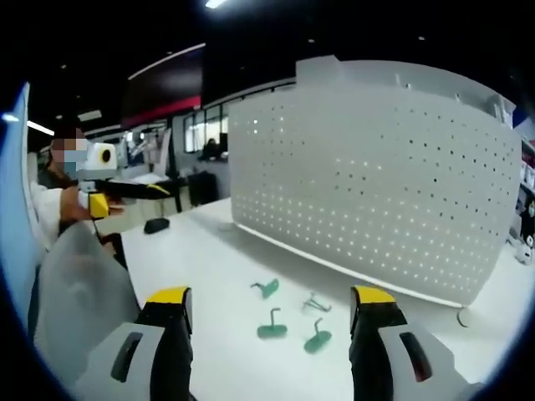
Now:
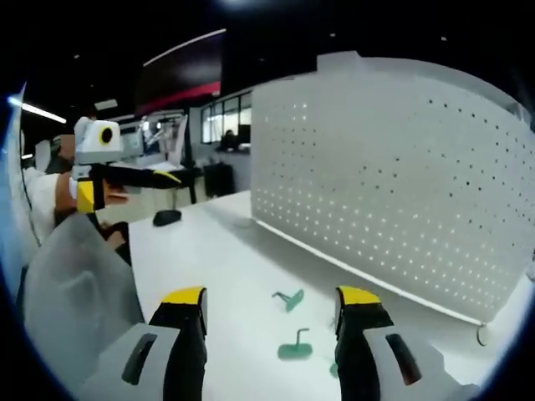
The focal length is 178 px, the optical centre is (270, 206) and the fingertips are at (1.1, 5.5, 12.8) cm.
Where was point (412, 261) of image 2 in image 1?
[388, 254]
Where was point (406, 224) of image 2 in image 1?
[380, 221]
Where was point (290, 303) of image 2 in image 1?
[265, 291]
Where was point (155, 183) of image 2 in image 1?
[148, 195]
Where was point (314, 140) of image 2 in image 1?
[290, 151]
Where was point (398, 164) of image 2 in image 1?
[372, 169]
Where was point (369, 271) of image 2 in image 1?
[346, 266]
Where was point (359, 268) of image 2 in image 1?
[337, 263]
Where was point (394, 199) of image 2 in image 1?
[368, 199]
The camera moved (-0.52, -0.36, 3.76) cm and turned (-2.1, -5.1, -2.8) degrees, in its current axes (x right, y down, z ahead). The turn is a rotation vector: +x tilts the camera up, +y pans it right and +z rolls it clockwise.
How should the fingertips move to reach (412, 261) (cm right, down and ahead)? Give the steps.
Same point in image 1: (388, 254)
Lens distortion: too large to triangulate
Depth: about 21.8 cm
Right of the camera: about 24.0 cm
Down from the camera: about 9.3 cm
Offset = (right, down, depth) - fingertips = (24.0, 9.3, 21.8) - (1.1, 5.5, 12.8) = (22.9, 3.8, 9.0) cm
Is that point where the fingertips would close? no
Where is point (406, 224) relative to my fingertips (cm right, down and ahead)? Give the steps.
Same point in image 1: (380, 221)
Lens distortion: too large to triangulate
Depth: about 22.1 cm
Right of the camera: about 21.7 cm
Down from the camera: about 2.9 cm
Offset = (right, down, depth) - fingertips = (21.7, 2.9, 22.1) - (1.1, 5.5, 12.8) = (20.6, -2.6, 9.3) cm
Is that point where the fingertips would close? no
